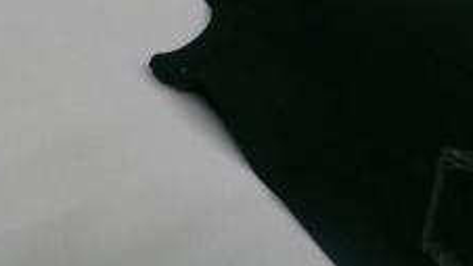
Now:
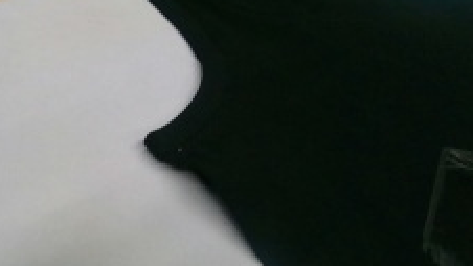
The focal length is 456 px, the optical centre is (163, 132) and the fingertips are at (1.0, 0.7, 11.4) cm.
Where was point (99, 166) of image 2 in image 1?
[103, 81]
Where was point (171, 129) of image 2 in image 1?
[177, 55]
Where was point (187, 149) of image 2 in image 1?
[191, 73]
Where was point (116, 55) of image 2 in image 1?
out of view
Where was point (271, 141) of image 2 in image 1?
[275, 74]
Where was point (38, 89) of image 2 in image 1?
[51, 15]
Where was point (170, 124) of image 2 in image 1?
[176, 51]
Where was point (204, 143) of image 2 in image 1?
[209, 69]
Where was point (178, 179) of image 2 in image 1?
[182, 98]
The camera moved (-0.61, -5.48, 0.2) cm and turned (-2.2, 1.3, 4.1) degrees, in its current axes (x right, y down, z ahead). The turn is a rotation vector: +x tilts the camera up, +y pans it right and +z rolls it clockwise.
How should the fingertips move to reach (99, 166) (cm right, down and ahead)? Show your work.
Same point in image 1: (103, 81)
Lens distortion: small
Corrected for the turn = (103, 81) rotated by (2.2, -1.3, -4.1) degrees = (88, 68)
Shift in y = 68 - 166 = -98 px
Pixels from centre = 68 - 132 = -64 px
Depth = (focal length * move down - pixels from centre * move ahead) / shift = (456 * (-5.48) - (-64) * 0.2) / (-98) = (-2498.88 - (-12.8)) / (-98) = -2486.08 / (-98) = 25.4 cm
Right of the camera = (x - centre x) * depth / focal length = (99 - 163) * 25.4 / 456 = -3.6 cm
Down from the camera = (y - centre y) * depth / focal length = (166 - 132) * 25.4 / 456 = 1.9 cm
Offset = (right, down, depth) - fingertips = (-3.6, 1.9, 25.4) - (1.0, 0.7, 11.4) = (-4.6, 1.2, 14.0) cm
Between the fingers? no
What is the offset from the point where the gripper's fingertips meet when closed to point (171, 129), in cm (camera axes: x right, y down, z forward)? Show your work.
Same point in image 1: (177, 55)
Lens distortion: small
Corrected for the turn = (177, 55) rotated by (2.2, -1.3, -4.1) degrees = (161, 36)
Shift in y = 36 - 129 = -93 px
Pixels from centre = 36 - 132 = -96 px
Depth = (focal length * move down - pixels from centre * move ahead) / shift = (456 * (-5.48) - (-96) * 0.2) / (-93) = (-2498.88 - (-19.2)) / (-93) = -2479.68 / (-93) = 26.7 cm
Right of the camera = (x - centre x) * depth / focal length = (171 - 163) * 26.7 / 456 = 0.5 cm
Down from the camera = (y - centre y) * depth / focal length = (129 - 132) * 26.7 / 456 = -0.2 cm
Offset = (right, down, depth) - fingertips = (0.5, -0.2, 26.7) - (1.0, 0.7, 11.4) = (-0.5, -0.9, 15.3) cm
Between the fingers? no
